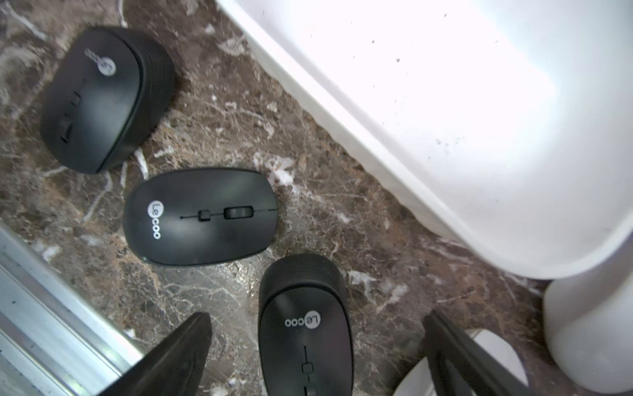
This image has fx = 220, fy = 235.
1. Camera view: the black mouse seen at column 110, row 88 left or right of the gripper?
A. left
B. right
A
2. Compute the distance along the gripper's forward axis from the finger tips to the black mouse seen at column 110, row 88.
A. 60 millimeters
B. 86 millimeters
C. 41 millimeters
B
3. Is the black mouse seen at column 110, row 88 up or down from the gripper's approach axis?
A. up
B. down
A
